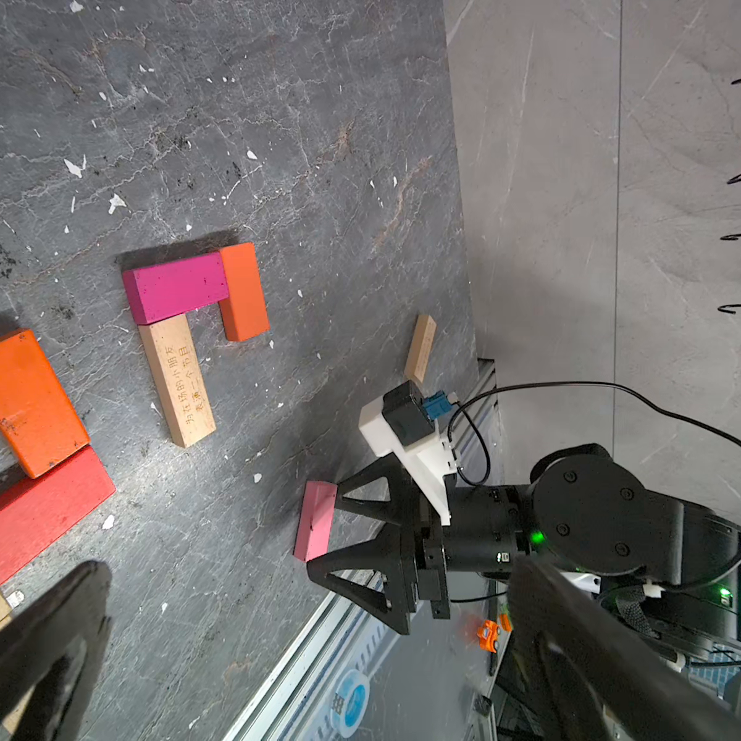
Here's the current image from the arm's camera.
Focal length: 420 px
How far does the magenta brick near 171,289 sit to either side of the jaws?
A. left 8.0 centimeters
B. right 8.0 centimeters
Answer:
A
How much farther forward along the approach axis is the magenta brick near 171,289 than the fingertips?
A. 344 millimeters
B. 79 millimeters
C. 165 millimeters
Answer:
C
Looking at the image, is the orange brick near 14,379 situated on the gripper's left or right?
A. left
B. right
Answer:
A
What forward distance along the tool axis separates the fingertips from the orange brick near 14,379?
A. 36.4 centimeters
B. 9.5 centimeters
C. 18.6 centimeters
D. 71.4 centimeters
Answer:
B
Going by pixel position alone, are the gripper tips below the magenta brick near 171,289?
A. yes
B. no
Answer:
A
